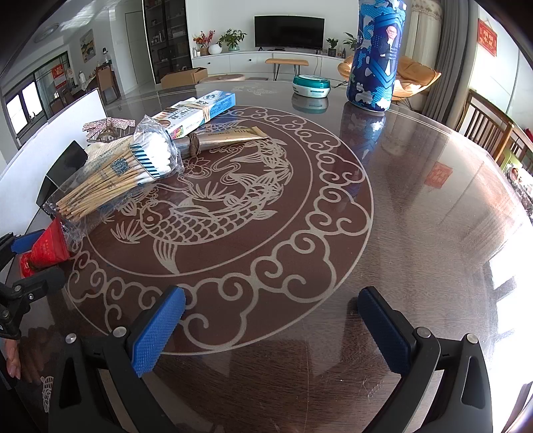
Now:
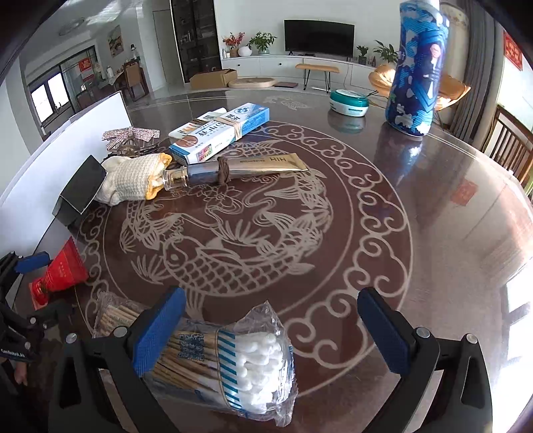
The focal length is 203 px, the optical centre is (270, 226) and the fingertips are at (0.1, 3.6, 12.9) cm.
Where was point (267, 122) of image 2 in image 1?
[234, 106]
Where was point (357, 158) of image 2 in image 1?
[317, 129]
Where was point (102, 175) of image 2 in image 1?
[84, 159]
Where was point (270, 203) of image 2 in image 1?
[235, 167]
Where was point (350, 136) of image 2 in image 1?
[314, 115]
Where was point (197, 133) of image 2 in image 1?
[170, 117]
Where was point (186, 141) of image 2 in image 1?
[159, 124]
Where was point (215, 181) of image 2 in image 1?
[186, 155]
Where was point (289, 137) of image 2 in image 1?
[254, 116]
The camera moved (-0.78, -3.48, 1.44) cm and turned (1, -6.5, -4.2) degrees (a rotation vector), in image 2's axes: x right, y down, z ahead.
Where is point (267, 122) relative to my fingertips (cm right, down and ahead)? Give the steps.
Match in image 1: (234, 106)
Lens distortion: too large to triangulate
Depth by eye ~ 27.9 cm
Right of the camera ~ -0.4 cm
Down from the camera ~ -15.6 cm
Offset = (right, down, depth) - fingertips = (-0.4, -15.6, 27.9) - (0.1, 3.6, 12.9) = (-0.5, -19.2, 15.0) cm
Is that point where the fingertips would close? no
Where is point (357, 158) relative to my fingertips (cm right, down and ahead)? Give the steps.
Match in image 1: (317, 129)
Lens distortion: too large to triangulate
Depth by eye ~ 21.6 cm
Right of the camera ~ 10.3 cm
Down from the camera ~ -8.0 cm
Offset = (right, down, depth) - fingertips = (10.3, -8.0, 21.6) - (0.1, 3.6, 12.9) = (10.2, -11.6, 8.7) cm
Is that point where the fingertips would close? no
